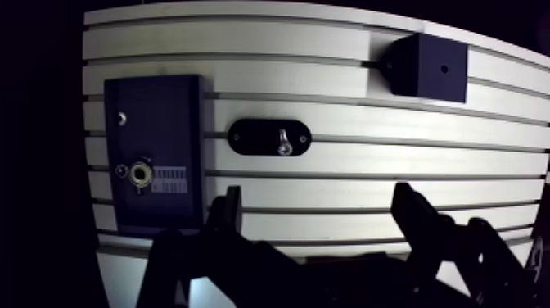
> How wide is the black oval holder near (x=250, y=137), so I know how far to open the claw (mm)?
about 46mm
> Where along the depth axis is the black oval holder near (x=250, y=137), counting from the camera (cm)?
about 38.7cm
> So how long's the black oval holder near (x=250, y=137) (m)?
about 0.106m
